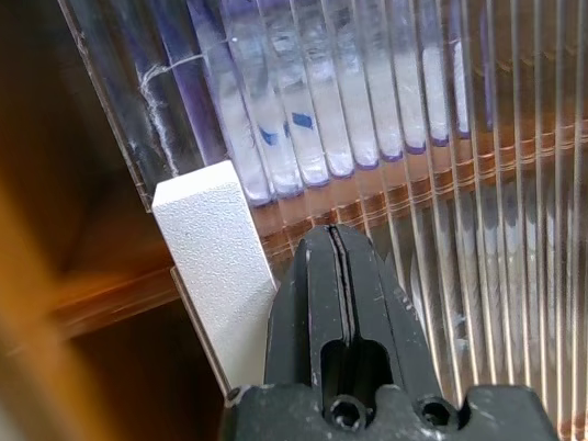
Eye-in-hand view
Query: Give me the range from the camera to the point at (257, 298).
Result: ~4.0 in
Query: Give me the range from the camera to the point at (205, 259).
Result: ~3.9 in
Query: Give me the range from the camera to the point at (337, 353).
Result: ~3.0 in
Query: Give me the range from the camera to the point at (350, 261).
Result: ~3.3 in
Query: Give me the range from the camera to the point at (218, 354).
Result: ~4.4 in
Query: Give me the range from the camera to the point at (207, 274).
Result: ~4.0 in
